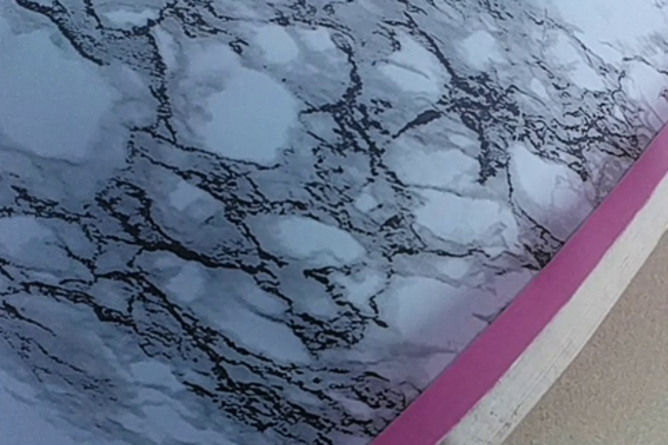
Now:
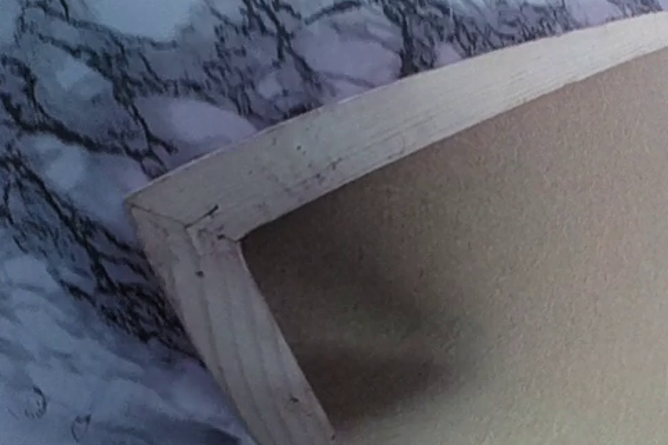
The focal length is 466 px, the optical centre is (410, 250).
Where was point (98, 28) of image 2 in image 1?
[206, 153]
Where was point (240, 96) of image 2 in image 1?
[341, 212]
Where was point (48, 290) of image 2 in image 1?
[173, 389]
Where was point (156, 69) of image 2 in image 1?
[263, 191]
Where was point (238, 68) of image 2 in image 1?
[336, 186]
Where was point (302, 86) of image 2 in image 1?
[395, 199]
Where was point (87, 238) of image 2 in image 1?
[208, 344]
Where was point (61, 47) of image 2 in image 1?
[172, 170]
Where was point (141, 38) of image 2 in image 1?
[247, 162]
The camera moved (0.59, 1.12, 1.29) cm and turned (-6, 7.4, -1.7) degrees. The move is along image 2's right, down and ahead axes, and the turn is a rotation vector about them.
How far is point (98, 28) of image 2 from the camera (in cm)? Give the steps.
In image 1: (206, 153)
Lens distortion: too large to triangulate
Depth: about 6.7 cm
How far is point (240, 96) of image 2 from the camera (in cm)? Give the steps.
In image 1: (341, 212)
Lens distortion: too large to triangulate
Depth: about 8.6 cm
